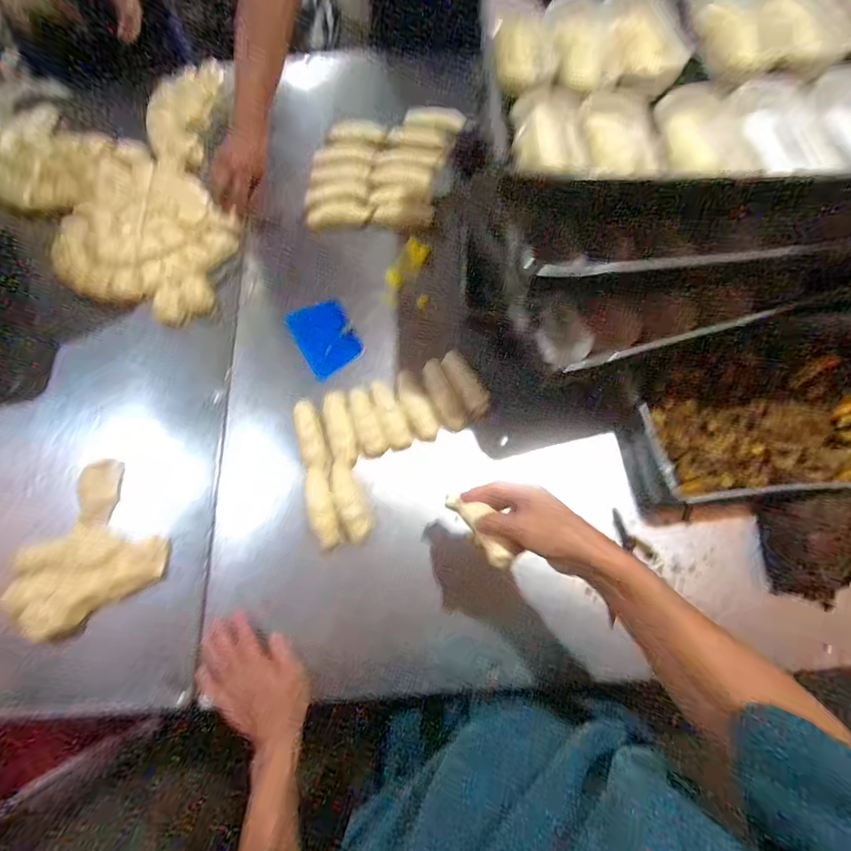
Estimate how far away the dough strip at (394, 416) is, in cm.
59.6
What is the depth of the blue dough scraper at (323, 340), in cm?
66.3
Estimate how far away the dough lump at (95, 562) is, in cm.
55.0
